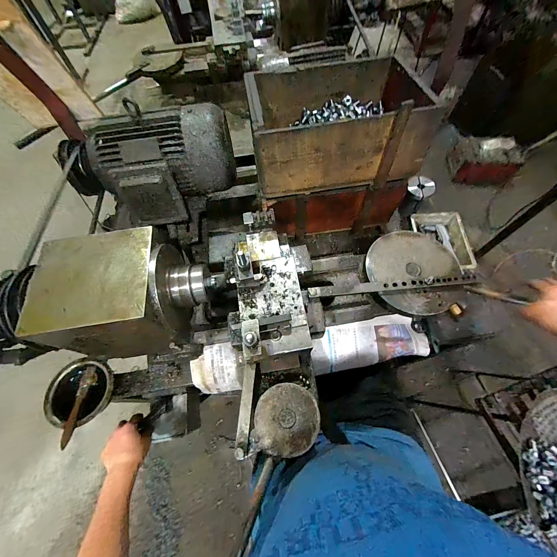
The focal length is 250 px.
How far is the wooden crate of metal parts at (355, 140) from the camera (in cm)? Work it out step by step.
Opposite edges: (251, 135), (444, 109)
Physical span parallel to the image plane ≈ 42.9 cm
Span in pixels = sqrt((444 - 251)^2 + (135 - 109)^2) = 195 px
Distance = focal length * physical span / span in pixels = 250 * 42.9 / 195 = 55.0 cm
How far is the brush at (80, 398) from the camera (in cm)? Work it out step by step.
Opposite edges: (96, 367), (60, 448)
Physical span parallel to the image plane ≈ 18.2 cm
Span in pixels = sqrt((96 - 60)^2 + (448 - 367)^2) = 89 px
Distance = focal length * physical span / span in pixels = 250 * 18.2 / 89 = 51.1 cm
